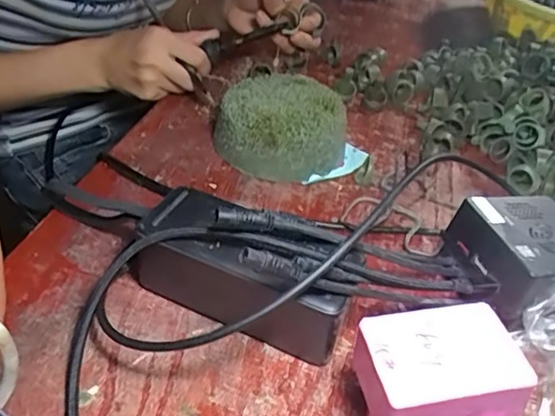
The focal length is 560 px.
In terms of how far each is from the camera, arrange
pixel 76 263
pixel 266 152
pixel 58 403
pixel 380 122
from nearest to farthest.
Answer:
pixel 58 403
pixel 76 263
pixel 266 152
pixel 380 122

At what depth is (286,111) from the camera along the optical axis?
43.8 centimetres

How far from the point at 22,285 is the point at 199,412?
139 millimetres

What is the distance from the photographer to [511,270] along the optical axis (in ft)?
1.078

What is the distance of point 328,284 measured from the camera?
29.2 centimetres

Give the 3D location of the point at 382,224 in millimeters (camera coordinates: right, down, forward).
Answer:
(78, 12, 422)

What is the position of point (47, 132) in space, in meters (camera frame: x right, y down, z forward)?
(-0.252, -0.083, 0.619)

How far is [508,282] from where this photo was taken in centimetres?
33.1

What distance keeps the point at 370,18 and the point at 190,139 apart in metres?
0.356

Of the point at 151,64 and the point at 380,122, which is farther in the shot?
the point at 380,122

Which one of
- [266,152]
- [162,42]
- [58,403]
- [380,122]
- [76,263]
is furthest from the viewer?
[380,122]

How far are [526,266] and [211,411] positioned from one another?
0.623 feet

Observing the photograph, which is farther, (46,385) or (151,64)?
(151,64)

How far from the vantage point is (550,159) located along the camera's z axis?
469 millimetres

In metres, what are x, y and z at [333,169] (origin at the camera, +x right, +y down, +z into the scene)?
(0.046, -0.032, 0.466)

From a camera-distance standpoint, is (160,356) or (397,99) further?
(397,99)

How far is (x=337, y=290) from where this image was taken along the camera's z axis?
297 mm

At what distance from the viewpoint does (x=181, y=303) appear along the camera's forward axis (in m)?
0.345

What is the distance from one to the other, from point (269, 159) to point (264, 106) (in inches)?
1.68

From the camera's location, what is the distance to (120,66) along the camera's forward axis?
0.496m

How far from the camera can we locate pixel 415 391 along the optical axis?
242 millimetres

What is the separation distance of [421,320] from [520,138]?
29.3 cm

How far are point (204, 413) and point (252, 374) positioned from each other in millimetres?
35
